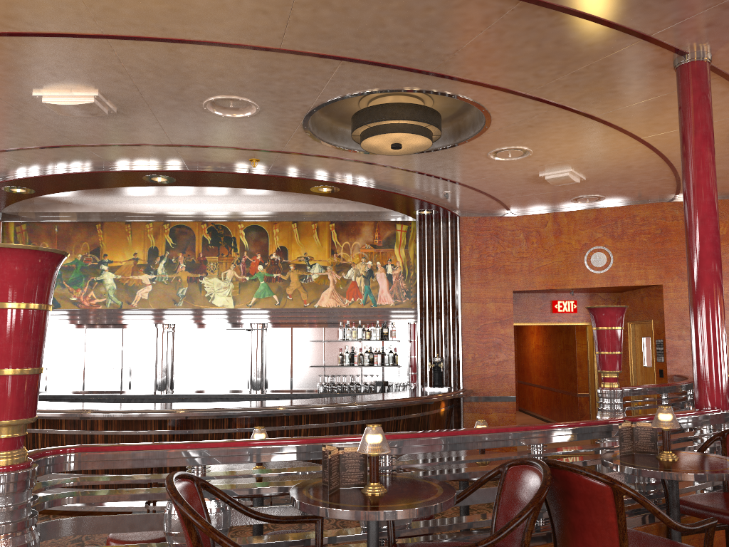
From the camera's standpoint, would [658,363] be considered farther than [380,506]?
Yes

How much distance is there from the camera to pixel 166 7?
3.62 metres

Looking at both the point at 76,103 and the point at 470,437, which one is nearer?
the point at 470,437

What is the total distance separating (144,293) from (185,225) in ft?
3.93

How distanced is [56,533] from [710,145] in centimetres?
430

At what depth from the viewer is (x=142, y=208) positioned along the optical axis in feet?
31.3

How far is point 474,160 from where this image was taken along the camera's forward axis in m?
6.67

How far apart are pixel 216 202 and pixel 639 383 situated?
6812 mm

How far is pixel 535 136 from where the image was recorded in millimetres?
5900

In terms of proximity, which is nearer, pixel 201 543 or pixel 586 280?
pixel 201 543

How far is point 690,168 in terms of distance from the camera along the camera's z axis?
4.18 m

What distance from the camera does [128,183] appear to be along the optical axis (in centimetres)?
728

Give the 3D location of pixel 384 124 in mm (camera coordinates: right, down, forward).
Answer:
(170, -1320, 5300)

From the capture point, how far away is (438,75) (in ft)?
14.9

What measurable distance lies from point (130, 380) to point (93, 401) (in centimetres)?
63

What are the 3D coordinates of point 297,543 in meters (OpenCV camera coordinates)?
(-0.28, 1.11, 2.67)

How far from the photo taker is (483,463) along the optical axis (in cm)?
381

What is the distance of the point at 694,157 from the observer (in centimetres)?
416

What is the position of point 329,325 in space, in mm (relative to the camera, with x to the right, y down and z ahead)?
(-528, 655, 9651)

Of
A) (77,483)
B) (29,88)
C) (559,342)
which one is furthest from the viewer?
(559,342)

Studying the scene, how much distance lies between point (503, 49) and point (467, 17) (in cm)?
51

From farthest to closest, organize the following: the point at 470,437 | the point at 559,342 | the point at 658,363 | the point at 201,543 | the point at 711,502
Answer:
the point at 559,342 → the point at 658,363 → the point at 711,502 → the point at 470,437 → the point at 201,543

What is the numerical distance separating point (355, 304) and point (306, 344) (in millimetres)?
981
